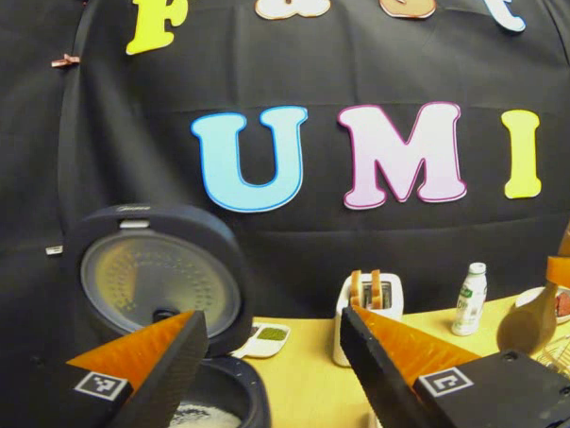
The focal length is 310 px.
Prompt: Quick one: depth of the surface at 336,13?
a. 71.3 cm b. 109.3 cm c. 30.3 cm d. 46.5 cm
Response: a

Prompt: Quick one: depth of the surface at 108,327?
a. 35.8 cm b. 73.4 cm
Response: a

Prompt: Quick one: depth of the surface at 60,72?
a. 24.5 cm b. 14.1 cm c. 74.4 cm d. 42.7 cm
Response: c

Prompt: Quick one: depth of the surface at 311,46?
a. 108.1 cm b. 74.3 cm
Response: b

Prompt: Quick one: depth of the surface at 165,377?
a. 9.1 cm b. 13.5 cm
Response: a

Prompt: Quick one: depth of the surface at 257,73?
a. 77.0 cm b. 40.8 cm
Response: a

